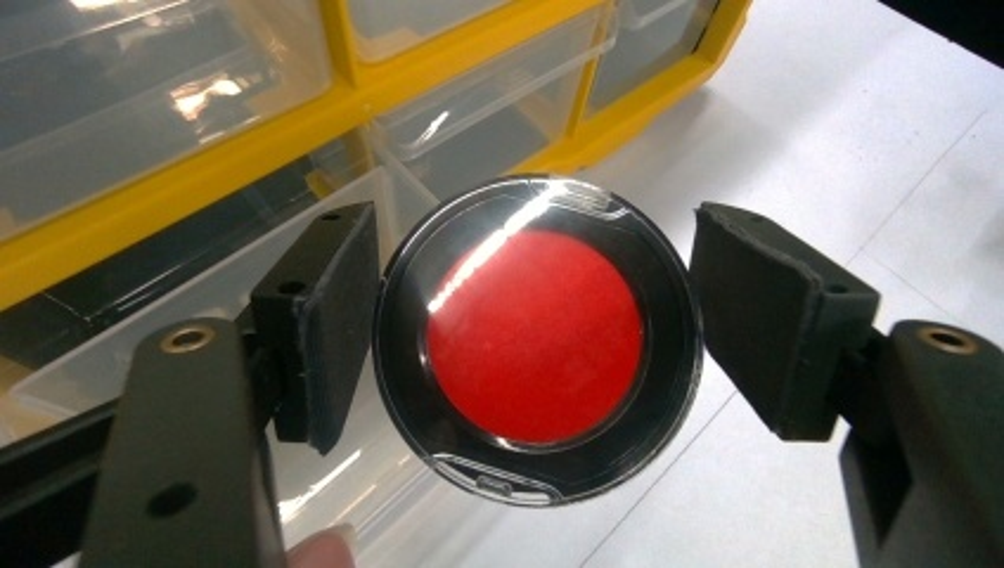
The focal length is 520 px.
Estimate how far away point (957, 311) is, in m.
0.282
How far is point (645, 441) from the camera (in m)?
0.082
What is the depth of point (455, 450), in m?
0.081
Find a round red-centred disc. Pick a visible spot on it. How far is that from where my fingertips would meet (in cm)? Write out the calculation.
Where the fingertips would meet: pixel (524, 261), depth ≈ 10.8 cm
Round red-centred disc: pixel (538, 339), depth ≈ 8.5 cm
Forward = object depth - fingertip depth = 8.5 - 10.8 = -2.3 cm
Right of the fingertips ≈ 0.1 cm
Down from the fingertips ≈ 1.4 cm
Straight-line distance = √(forward² + right² + down²) = √((-2.3)² + 0.1² + 1.4²) = 2.7 cm
